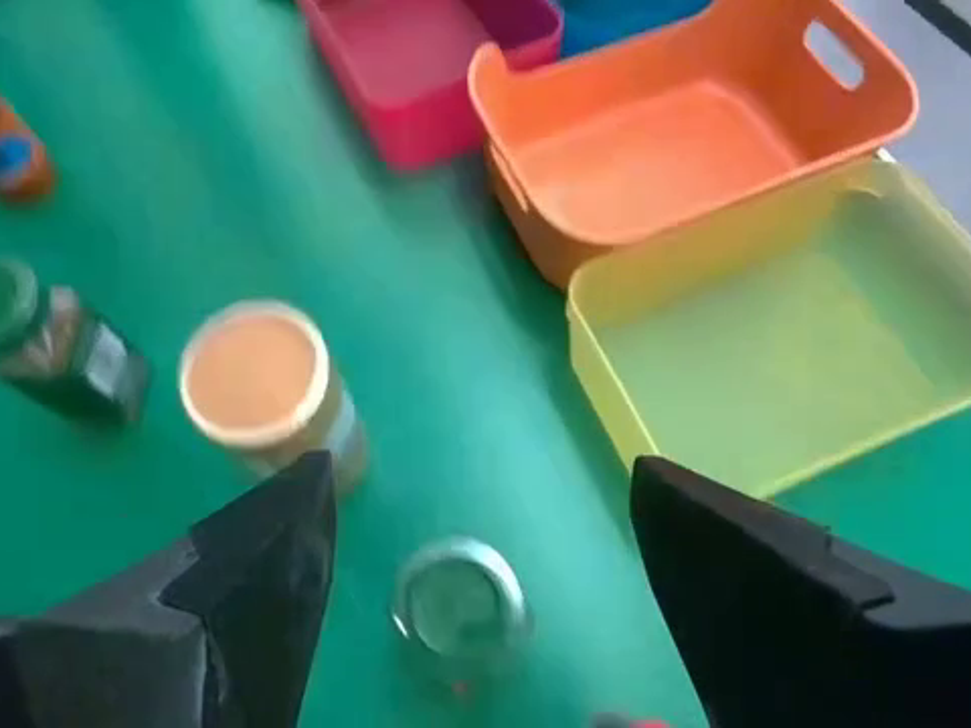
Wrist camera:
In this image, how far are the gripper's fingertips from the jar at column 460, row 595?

approximately 0.122 meters

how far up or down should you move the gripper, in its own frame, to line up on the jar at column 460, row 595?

down 0.091 meters

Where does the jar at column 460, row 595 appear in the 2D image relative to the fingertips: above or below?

below

